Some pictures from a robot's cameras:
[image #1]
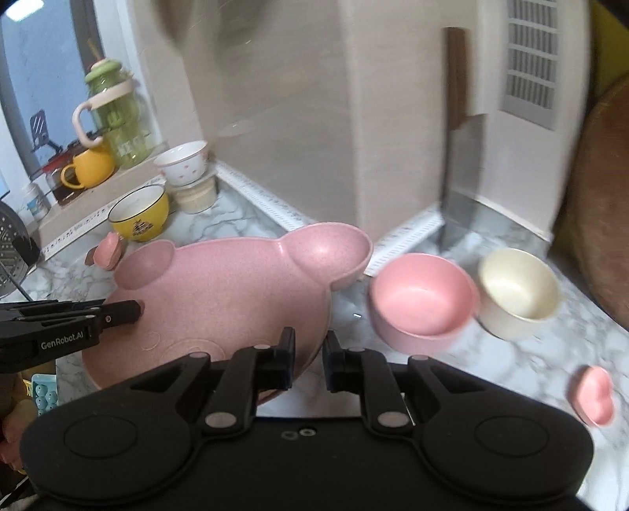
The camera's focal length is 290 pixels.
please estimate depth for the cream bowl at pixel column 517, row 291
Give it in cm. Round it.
32 cm
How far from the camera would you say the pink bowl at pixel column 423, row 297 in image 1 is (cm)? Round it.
33 cm
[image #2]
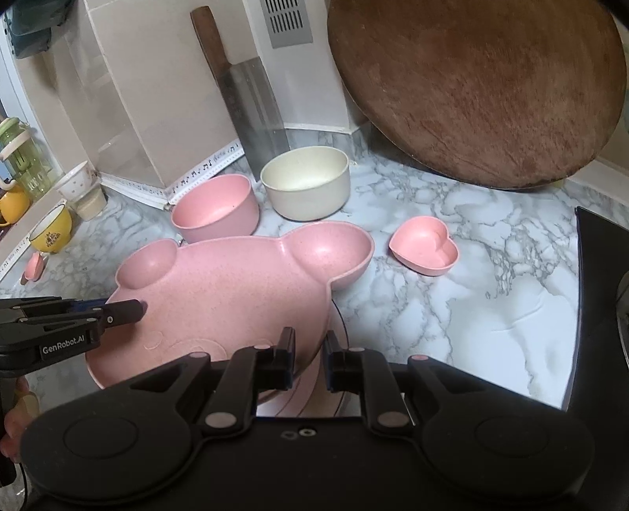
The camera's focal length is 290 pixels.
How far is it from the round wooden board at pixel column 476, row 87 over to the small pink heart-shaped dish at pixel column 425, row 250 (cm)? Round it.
21 cm
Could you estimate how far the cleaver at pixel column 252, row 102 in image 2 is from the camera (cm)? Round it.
40 cm
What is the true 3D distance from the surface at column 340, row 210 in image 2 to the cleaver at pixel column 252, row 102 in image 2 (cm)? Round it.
22 cm
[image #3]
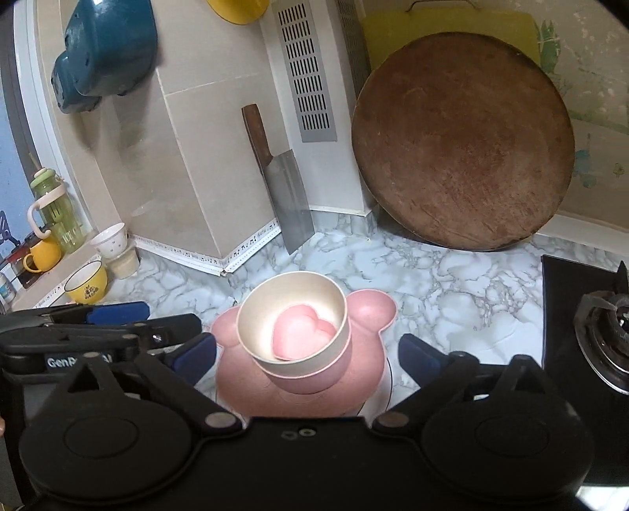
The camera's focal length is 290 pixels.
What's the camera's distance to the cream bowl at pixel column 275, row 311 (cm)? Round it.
32 cm
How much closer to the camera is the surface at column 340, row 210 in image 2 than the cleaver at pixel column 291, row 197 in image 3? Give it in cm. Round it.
20 cm
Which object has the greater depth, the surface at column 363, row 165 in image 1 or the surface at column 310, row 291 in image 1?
the surface at column 363, row 165 in image 1
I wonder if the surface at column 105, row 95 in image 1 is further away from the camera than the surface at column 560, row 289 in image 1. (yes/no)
yes
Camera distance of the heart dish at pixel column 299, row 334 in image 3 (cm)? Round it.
32 cm
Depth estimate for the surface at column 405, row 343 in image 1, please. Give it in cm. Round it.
27 cm
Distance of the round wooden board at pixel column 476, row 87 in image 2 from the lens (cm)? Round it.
25 cm
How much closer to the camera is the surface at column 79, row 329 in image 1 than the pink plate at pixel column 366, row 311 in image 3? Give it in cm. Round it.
23 cm
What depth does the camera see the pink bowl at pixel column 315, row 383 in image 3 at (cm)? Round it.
28 cm
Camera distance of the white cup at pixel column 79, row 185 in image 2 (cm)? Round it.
50 cm
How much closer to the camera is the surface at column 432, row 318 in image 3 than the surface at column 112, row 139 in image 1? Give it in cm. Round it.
9 cm
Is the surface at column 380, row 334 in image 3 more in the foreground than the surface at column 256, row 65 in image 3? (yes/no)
yes
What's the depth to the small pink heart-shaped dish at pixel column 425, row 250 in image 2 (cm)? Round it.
29 cm
